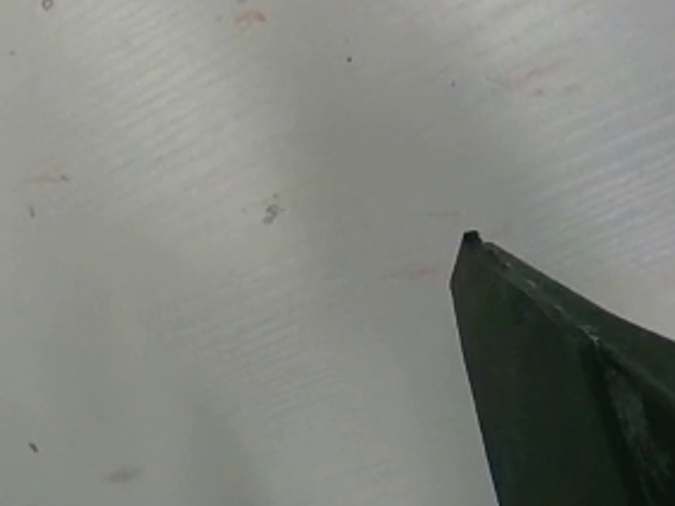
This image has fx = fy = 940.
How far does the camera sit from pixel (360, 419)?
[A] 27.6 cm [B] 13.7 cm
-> [A]
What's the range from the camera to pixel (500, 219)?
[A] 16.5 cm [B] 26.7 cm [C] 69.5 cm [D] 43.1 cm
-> [B]
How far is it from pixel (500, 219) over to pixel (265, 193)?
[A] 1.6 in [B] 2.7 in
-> [B]
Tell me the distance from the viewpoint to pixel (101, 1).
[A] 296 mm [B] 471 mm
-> [A]
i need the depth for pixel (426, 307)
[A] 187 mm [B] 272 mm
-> [B]
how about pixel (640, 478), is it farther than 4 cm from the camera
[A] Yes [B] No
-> [A]
